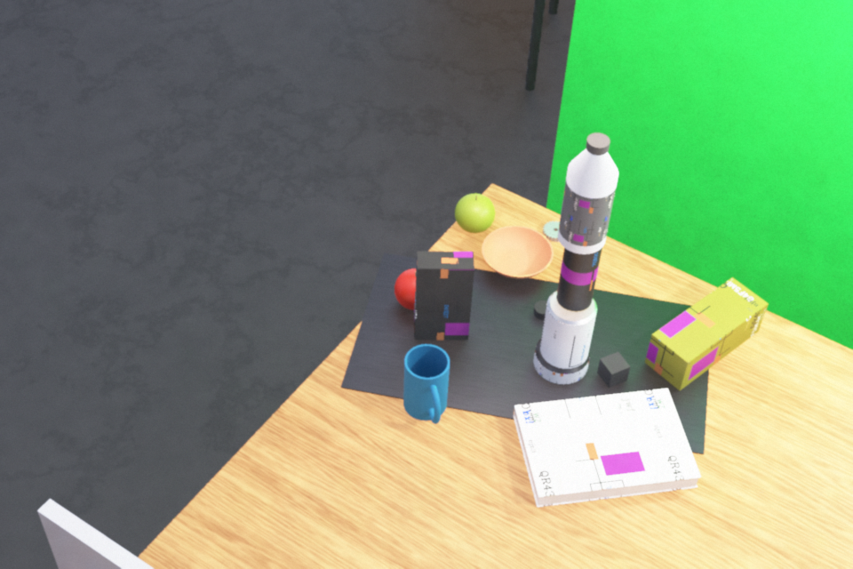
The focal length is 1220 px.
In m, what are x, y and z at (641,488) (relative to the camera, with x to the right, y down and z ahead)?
(0.308, 0.292, 1.753)

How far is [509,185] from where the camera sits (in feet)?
10.29

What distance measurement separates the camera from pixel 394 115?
3.31m

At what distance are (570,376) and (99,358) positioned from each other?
1.26 metres

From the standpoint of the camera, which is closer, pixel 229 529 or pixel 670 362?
pixel 229 529

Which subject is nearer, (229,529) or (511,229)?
(229,529)

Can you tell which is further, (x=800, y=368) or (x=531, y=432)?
(x=800, y=368)

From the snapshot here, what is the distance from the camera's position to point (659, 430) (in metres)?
1.81

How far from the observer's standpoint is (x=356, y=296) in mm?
2858

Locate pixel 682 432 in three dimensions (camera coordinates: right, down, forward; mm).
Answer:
(379, 219, 1807)

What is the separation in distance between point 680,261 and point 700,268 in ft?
0.14

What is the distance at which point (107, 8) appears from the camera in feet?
11.83

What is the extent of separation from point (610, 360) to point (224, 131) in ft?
5.49

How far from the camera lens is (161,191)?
10.101ft

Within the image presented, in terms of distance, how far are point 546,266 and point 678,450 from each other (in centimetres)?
40.1

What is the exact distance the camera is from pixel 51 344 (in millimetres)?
2729

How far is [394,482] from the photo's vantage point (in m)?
1.76
